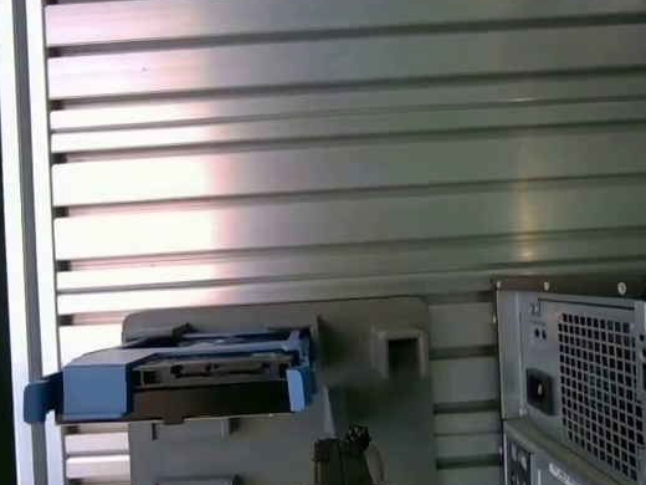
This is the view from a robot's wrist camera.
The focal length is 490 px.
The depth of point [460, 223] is 362 millimeters.
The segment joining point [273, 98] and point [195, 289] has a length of 150 millimeters.
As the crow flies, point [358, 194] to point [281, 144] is 67 millimeters.
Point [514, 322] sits 345 millimeters from the camera.
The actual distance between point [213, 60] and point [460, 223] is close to 217 millimeters.
